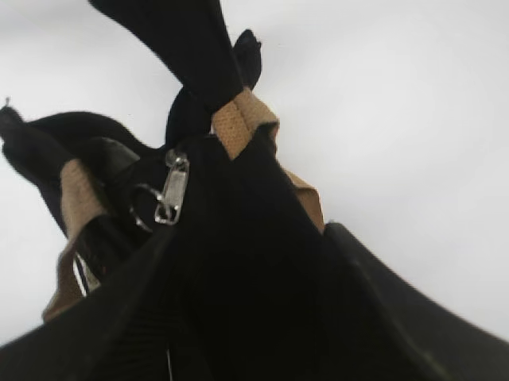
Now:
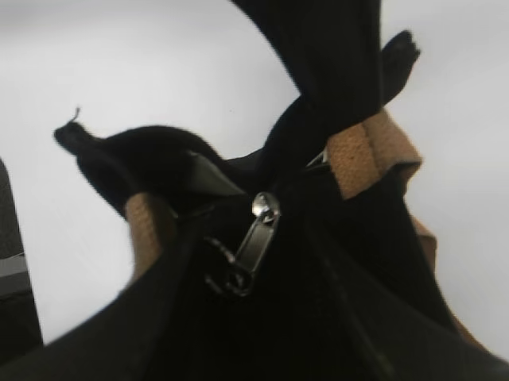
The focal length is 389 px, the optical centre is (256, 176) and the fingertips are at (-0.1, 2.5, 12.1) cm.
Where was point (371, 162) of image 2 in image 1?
[244, 127]
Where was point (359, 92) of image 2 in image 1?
[224, 76]
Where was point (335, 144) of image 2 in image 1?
[217, 119]
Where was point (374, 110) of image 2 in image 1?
[239, 89]
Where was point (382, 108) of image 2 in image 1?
[244, 87]
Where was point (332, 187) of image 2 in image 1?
[222, 152]
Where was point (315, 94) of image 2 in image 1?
[193, 84]
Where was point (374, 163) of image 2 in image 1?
[246, 128]
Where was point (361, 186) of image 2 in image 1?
[241, 146]
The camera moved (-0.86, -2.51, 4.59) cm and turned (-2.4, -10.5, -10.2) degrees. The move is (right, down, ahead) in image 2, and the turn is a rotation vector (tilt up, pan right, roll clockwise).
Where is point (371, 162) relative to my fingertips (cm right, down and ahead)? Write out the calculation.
Match in image 1: (244, 127)
Lens distortion: small
Without the rotation = (244, 127) rotated by (2.4, 10.5, 10.2) degrees = (326, 115)
Shift in y = 115 - 162 = -47 px
Pixels from centre = 115 - 176 = -61 px
Depth = (focal length * move down - pixels from centre * move ahead) / shift = (389 * (-2.51) - (-61) * 4.59) / (-47) = (-976.39 - (-279.99)) / (-47) = -696.4 / (-47) = 14.8 cm
Right of the camera = (x - centre x) * depth / focal length = (371 - 256) * 14.8 / 389 = 4.4 cm
Down from the camera = (y - centre y) * depth / focal length = (162 - 176) * 14.8 / 389 = -0.5 cm
From the fingertips = (right, down, depth) - fingertips = (4.4, -0.5, 14.8) - (-0.1, 2.5, 12.1) = (4.5, -3.0, 2.7) cm
Between the fingers? no
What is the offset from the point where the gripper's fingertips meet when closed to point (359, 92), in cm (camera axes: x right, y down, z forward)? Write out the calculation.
Match in image 1: (224, 76)
Lens distortion: small
Without the rotation = (224, 76) rotated by (2.4, 10.5, 10.2) degrees = (315, 60)
Shift in x = 315 - 359 = -44 px
Pixels from centre = 315 - 256 = 59 px
Depth = (focal length * move right - pixels from centre * move ahead) / shift = (389 * (-0.86) - 59 * 4.59) / (-44) = (-334.54 - 270.81) / (-44) = -605.35 / (-44) = 13.8 cm
Right of the camera = (x - centre x) * depth / focal length = (359 - 256) * 13.8 / 389 = 3.7 cm
Down from the camera = (y - centre y) * depth / focal length = (92 - 176) * 13.8 / 389 = -3.0 cm
From the fingertips = (right, down, depth) - fingertips = (3.7, -3.0, 13.8) - (-0.1, 2.5, 12.1) = (3.8, -5.5, 1.7) cm
Between the fingers? no
